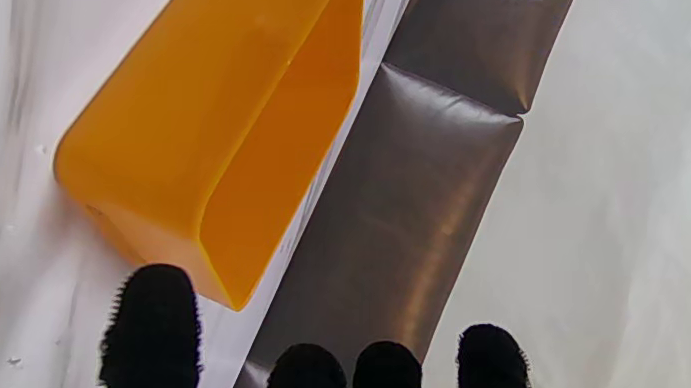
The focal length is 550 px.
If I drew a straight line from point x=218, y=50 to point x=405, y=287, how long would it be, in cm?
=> 41.9 cm
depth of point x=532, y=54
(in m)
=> 0.698 m
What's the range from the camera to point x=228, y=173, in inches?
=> 13.0 in
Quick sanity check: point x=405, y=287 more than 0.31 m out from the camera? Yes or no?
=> yes
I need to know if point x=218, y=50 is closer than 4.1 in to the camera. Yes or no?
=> no
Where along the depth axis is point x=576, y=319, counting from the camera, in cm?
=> 57.0 cm
